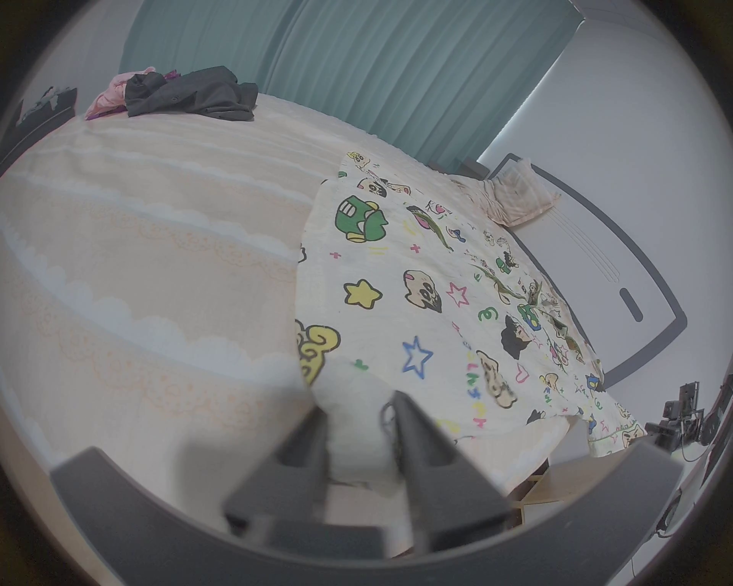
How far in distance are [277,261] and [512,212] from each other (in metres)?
1.25

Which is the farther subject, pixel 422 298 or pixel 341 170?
pixel 341 170

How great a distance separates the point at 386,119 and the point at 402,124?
0.12 metres

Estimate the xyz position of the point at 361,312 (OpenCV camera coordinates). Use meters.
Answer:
(-0.002, 0.011, 0.112)

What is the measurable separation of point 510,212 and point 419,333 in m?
1.21

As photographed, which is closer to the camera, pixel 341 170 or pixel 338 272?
pixel 338 272

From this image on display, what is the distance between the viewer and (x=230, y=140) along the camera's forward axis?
0.641 ft

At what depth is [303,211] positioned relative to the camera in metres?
0.15

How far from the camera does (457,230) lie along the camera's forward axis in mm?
327

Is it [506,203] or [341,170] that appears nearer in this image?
[341,170]

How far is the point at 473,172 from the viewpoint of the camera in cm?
127.9

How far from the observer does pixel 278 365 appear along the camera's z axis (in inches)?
3.03

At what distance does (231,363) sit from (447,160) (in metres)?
1.97

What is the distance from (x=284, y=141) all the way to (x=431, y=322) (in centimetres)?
34.6

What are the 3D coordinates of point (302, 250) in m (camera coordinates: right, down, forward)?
(-0.042, -0.028, 0.126)

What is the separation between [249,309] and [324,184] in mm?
172

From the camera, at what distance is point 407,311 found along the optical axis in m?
0.13

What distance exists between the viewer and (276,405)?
0.07m

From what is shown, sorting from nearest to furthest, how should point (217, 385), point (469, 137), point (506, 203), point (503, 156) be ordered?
point (217, 385) → point (506, 203) → point (503, 156) → point (469, 137)

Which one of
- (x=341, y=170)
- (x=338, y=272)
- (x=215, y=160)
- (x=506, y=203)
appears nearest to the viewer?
(x=338, y=272)

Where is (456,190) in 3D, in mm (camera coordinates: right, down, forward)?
(458, -519, 871)

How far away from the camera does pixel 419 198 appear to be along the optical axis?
327 mm

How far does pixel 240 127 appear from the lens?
240mm
